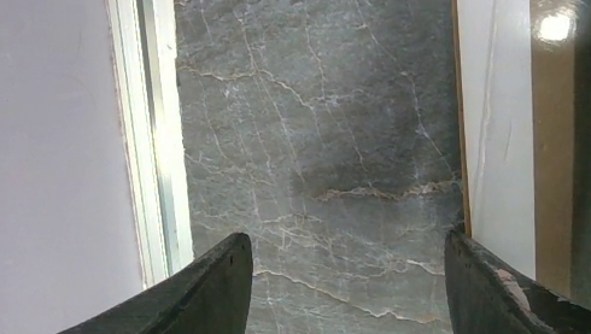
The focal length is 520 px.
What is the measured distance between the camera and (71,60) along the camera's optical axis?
24.7cm

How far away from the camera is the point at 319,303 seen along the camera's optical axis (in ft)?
0.596

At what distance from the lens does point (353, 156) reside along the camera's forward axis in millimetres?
155

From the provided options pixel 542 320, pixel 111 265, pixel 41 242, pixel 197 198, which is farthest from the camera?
pixel 111 265

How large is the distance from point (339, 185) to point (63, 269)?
16.9 centimetres

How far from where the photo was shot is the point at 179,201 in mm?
203

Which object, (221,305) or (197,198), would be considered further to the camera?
(197,198)

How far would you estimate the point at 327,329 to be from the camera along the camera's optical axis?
7.26 inches

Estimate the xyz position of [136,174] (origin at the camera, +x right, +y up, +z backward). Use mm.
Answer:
(-81, -4, -281)

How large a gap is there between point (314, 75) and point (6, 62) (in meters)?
0.140

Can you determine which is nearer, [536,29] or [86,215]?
[536,29]

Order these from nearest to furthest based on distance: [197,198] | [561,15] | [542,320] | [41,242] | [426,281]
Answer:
[542,320] → [561,15] → [426,281] → [197,198] → [41,242]

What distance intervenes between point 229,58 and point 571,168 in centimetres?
10.5

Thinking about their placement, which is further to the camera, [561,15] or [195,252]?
[195,252]

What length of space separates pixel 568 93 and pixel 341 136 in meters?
0.064

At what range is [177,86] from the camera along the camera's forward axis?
0.601 ft

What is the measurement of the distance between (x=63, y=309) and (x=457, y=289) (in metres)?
0.213

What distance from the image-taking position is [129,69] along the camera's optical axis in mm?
255

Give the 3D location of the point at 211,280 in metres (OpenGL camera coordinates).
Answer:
(-0.017, -0.023, -0.108)

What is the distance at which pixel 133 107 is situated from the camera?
0.869 ft

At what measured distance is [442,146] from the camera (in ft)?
0.457

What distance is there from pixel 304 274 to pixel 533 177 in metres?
0.086

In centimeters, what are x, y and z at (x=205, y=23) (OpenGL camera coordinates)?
(-2.7, 4.5, -16.8)
